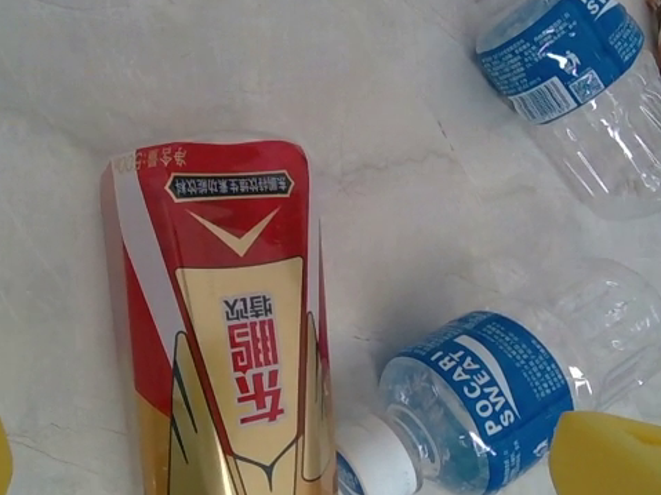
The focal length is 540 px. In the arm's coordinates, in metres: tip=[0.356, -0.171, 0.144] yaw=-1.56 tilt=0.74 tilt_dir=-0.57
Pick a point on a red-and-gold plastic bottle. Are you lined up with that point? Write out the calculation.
Red-and-gold plastic bottle: at (235, 375)
Going straight down, the gripper lands at: (175, 395)
Offset right in the image ≈ 0.015 m
Offset up in the image ≈ 0.005 m
Image right, in the arm's axes = (cos(yaw), sin(yaw)) = (cos(-1.56), sin(-1.56)) = (0.011, -1.000)
Image up, in the arm's axes = (-sin(yaw), cos(yaw)) = (1.000, 0.011)
Move = offset right × image right + offset up × image up = 0.015 × (0.011, -1.000) + 0.005 × (1.000, 0.011) = (0.005, -0.015) m
Target = tip + move = (0.356, -0.171) + (0.005, -0.015) = (0.361, -0.186) m
Distance to move = √(0.005² + (-0.015)²) = 0.016 m
Lined up (within 0.02 m)? 0.016 < 0.02, so yes
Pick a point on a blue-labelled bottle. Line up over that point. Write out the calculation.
Blue-labelled bottle: at (504, 381)
Going straight down, the gripper lands at: (175, 395)
Offset right in the image ≈ 0.123 m
Offset up in the image ≈ -0.003 m
Image right, in the arm's axes = (cos(yaw), sin(yaw)) = (cos(-1.56), sin(-1.56)) = (0.011, -1.000)
Image up, in the arm's axes = (-sin(yaw), cos(yaw)) = (1.000, 0.011)
Move = offset right × image right + offset up × image up = 0.123 × (0.011, -1.000) + (-0.003) × (1.000, 0.011) = (-0.002, -0.123) m
Target = tip + move = (0.356, -0.171) + (-0.002, -0.123) = (0.354, -0.294) m
Distance to move = √((-0.002)² + (-0.123)²) = 0.123 m
Lined up before moving (within 0.02 m)? 0.123 ≥ 0.02, so no
